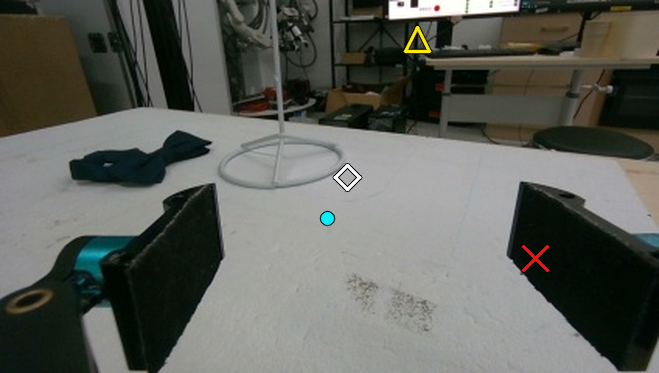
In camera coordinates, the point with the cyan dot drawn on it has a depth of 0.262m.
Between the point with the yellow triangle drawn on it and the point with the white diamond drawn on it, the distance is 2.993m.
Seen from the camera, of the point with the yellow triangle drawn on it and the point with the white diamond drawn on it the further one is the point with the yellow triangle drawn on it.
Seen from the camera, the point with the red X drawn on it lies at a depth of 0.088m.
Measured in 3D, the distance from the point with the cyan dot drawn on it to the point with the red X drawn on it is 0.182m.
